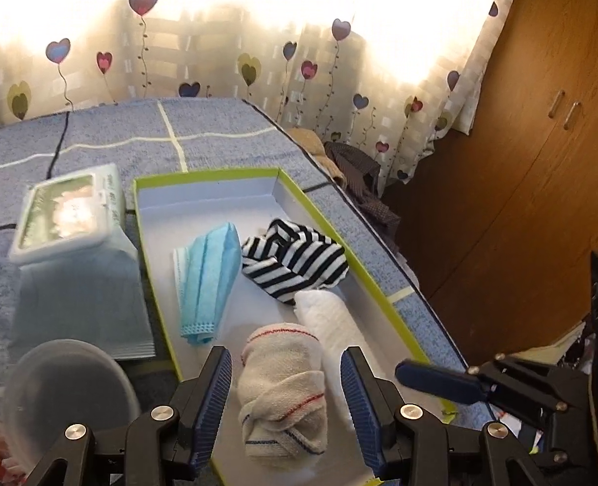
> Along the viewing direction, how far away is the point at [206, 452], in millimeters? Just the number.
68
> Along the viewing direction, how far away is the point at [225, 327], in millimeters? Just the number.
194
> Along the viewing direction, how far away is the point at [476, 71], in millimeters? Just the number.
669
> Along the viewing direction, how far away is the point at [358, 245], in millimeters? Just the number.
300
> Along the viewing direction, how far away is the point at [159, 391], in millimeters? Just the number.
150
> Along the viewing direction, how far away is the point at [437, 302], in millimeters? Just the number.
992
